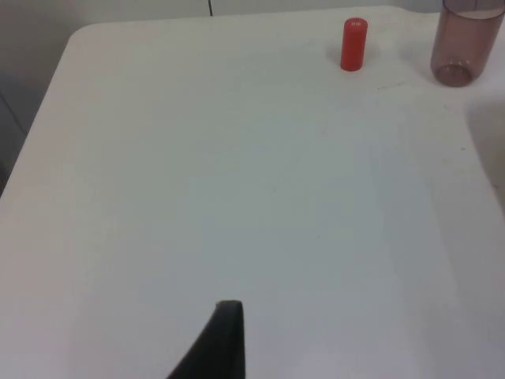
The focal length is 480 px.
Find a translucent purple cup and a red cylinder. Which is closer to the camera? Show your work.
Translucent purple cup: at (465, 39), depth ≈ 54.8 cm
Red cylinder: at (353, 44), depth ≈ 61.1 cm
Comparison: 54.8 < 61.1
Closer: translucent purple cup
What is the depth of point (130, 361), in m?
0.400
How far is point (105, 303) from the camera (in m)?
0.436
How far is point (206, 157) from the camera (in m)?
0.551
